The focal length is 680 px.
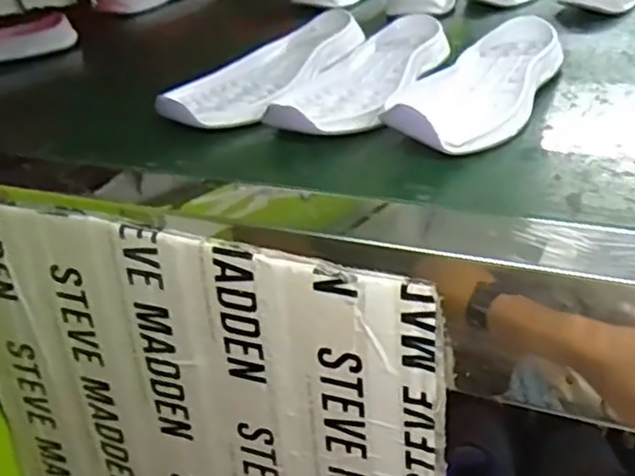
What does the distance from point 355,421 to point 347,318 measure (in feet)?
0.210

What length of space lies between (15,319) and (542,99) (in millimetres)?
393

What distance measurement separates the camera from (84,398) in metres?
0.482

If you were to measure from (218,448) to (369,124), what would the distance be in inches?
9.06

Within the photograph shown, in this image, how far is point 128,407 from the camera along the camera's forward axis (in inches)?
18.27

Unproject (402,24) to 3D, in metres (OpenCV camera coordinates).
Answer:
(0.076, -0.186, 0.593)

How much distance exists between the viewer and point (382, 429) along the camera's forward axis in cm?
35.8

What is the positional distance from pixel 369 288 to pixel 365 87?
24.1 centimetres

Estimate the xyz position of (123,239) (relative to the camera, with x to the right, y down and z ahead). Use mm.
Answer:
(-108, 2, 408)

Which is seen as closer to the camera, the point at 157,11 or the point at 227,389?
the point at 227,389

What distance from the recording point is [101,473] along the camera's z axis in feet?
1.678

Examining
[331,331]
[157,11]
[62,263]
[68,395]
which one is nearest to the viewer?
[331,331]

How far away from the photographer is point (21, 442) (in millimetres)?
541

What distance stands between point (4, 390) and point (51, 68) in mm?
392

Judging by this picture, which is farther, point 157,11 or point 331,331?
point 157,11

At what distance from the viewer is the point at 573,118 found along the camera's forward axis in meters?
0.437

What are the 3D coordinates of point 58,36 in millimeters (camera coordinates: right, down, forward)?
(-275, -217, 801)

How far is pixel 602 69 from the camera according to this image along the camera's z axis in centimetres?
50.9

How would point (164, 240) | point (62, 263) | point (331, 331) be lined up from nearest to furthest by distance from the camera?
1. point (331, 331)
2. point (164, 240)
3. point (62, 263)

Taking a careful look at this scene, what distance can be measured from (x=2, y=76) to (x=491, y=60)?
49.9 centimetres

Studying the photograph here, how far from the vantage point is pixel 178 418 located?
0.442 m

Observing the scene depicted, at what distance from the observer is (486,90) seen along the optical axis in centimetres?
47.7

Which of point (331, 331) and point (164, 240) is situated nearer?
point (331, 331)
